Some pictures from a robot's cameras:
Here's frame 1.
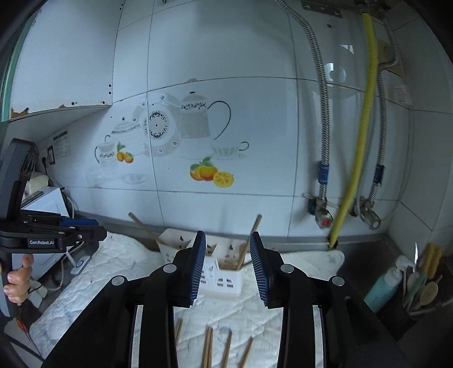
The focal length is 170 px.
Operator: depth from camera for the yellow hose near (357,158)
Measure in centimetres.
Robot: approximately 26.2 cm
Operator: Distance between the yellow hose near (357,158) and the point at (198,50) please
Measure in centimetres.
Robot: approximately 39.1 cm
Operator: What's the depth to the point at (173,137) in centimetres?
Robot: approximately 36.4 cm
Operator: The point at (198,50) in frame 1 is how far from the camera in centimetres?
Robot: approximately 27.8 cm
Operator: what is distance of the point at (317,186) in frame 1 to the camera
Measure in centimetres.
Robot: approximately 34.3 cm
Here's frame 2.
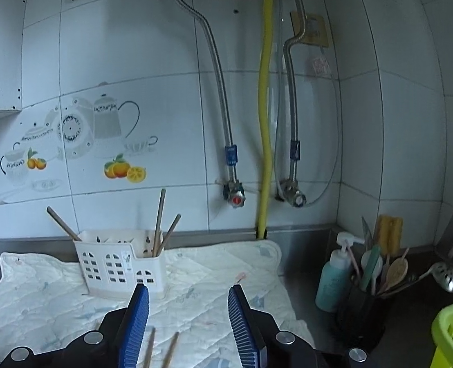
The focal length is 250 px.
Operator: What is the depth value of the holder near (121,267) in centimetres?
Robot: approximately 45.5 cm
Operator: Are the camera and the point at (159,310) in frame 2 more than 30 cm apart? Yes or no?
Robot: yes
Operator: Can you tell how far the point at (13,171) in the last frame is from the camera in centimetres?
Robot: approximately 49.7 cm
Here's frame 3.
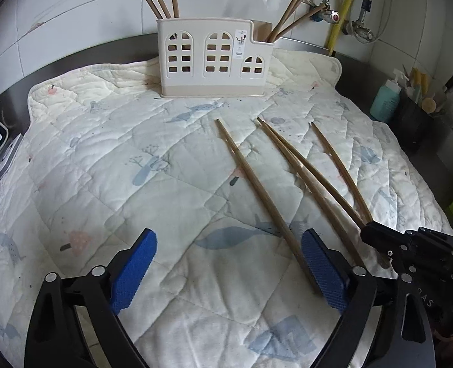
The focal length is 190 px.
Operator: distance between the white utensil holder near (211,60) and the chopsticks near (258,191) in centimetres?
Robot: approximately 22.4 cm
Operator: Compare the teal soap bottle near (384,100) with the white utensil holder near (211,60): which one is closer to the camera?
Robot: the white utensil holder
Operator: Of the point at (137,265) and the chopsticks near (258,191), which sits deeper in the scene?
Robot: the chopsticks near (258,191)
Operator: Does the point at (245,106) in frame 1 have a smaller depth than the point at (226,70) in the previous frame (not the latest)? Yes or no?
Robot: yes
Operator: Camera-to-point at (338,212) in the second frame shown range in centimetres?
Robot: approximately 59.8 cm
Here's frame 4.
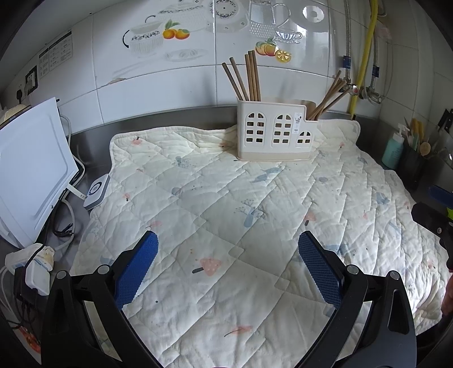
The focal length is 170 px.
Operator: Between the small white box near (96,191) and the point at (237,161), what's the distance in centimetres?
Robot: approximately 33.1 cm
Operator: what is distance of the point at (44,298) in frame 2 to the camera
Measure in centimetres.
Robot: approximately 43.5 cm
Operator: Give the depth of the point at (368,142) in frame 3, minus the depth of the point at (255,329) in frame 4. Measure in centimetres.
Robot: 13.0 cm
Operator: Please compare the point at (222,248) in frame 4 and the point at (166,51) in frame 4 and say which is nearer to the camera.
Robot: the point at (222,248) in frame 4
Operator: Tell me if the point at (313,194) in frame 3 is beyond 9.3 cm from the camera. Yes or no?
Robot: yes
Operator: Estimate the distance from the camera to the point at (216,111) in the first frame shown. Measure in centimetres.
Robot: approximately 32.7 cm
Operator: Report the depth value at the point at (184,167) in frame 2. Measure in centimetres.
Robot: approximately 54.8 cm
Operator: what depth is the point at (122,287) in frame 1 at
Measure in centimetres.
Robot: approximately 6.1 cm
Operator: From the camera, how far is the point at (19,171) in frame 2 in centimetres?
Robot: approximately 49.9 cm
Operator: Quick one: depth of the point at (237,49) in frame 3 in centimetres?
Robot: approximately 25.0 cm
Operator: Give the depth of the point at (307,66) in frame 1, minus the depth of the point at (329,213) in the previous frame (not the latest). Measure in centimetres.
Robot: 8.2 cm
